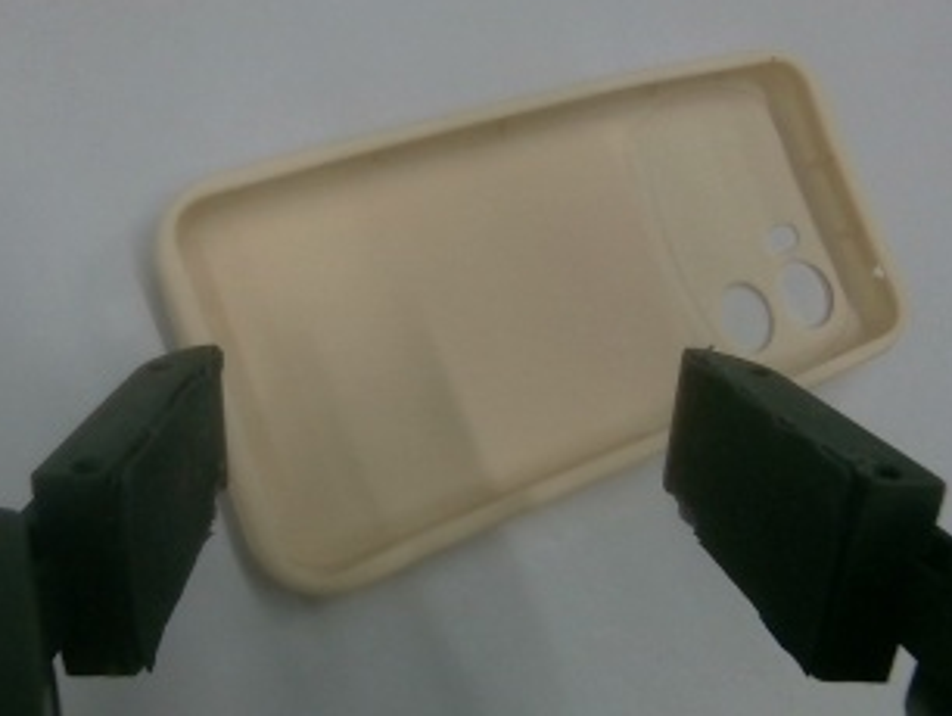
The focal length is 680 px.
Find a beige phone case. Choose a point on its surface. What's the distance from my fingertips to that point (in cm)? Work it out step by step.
Where the fingertips would meet: at (437, 394), depth ~ 11.2 cm
Beige phone case: at (505, 343), depth ~ 14.8 cm
Ahead = object depth - fingertip depth = 14.8 - 11.2 = 3.6 cm
Right of the fingertips ~ 1.8 cm
Down from the fingertips ~ -0.8 cm
Straight-line distance = sqrt(ahead**2 + right**2 + down**2) = sqrt(3.6**2 + 1.8**2 + (-0.8)**2) = 4.1 cm
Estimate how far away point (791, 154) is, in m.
0.177
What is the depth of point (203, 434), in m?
0.086
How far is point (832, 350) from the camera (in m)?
0.170
